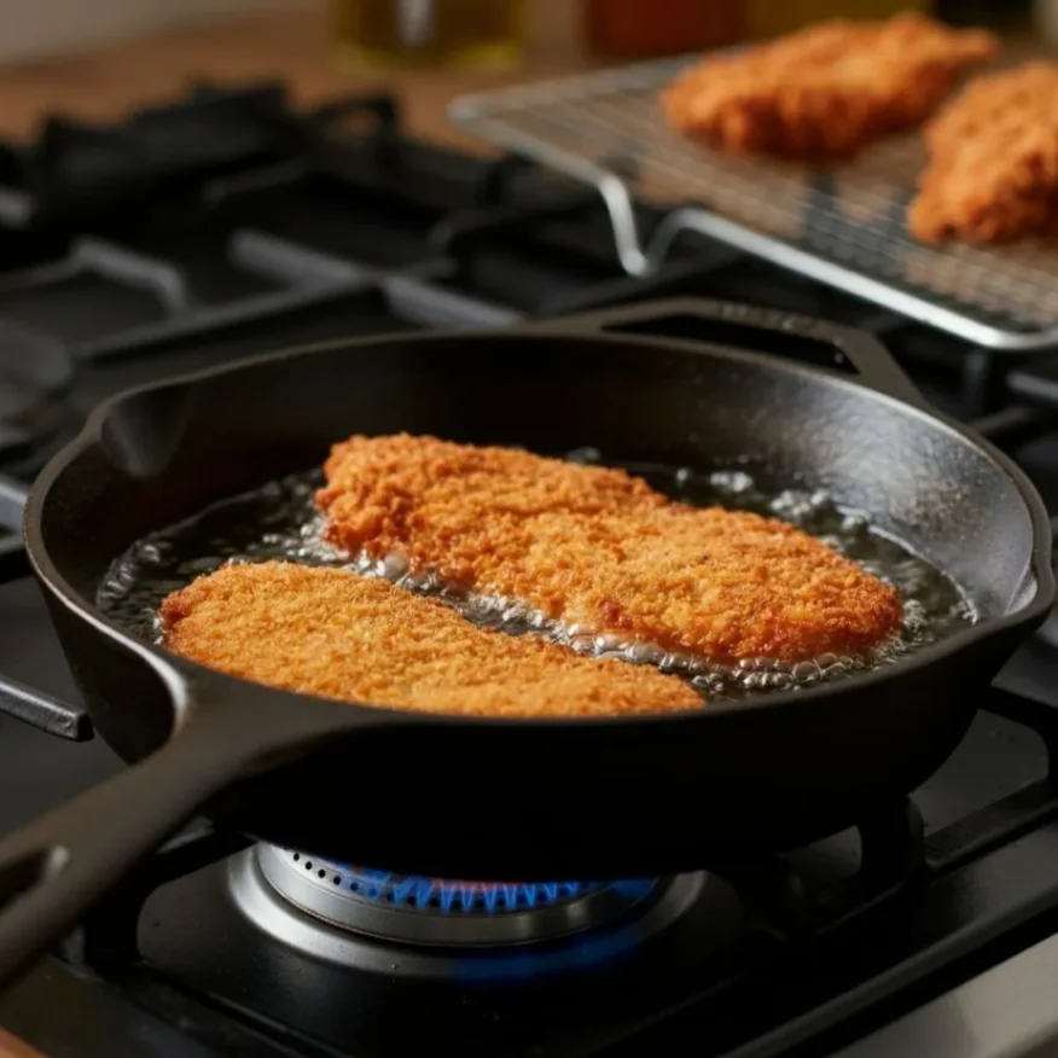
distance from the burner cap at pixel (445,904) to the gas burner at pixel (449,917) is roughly 0.4 cm
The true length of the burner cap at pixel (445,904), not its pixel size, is 10.0 cm.
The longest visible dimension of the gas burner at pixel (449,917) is 11.5 cm.
